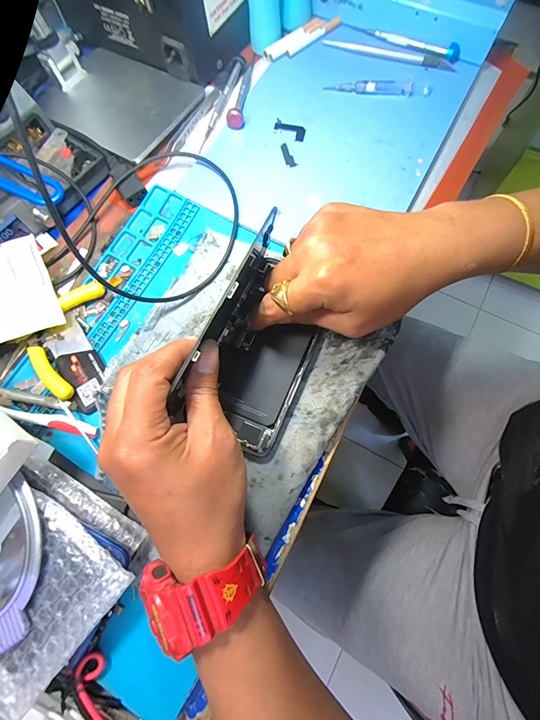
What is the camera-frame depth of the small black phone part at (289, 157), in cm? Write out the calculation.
Opposite edges: (281, 144), (294, 167)
Actual size parallel to the image plane ≈ 2.7 cm
Apparent size = √((294 − 281)² + (167 − 144)²) = 26 px
Focal length ≈ 340 px
Distance from the camera = focal length × actual size ÷ apparent size = 340 × 2.7 ÷ 26 = 35.3 cm
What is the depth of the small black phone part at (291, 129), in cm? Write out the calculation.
Opposite edges: (273, 126), (304, 135)
Actual size parallel to the image plane ≈ 3.4 cm
Apparent size = √((304 − 273)² + (135 − 126)²) = 32 px
Distance from the camera = focal length × actual size ÷ apparent size = 340 × 3.4 ÷ 32 = 36.1 cm
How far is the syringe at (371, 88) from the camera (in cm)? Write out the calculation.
Opposite edges: (325, 86), (430, 92)
Actual size parallel to the image plane ≈ 11.2 cm
Apparent size = √((430 − 325)² + (92 − 86)²) = 105 px
Distance from the camera = focal length × actual size ÷ apparent size = 340 × 11.2 ÷ 105 = 36.3 cm
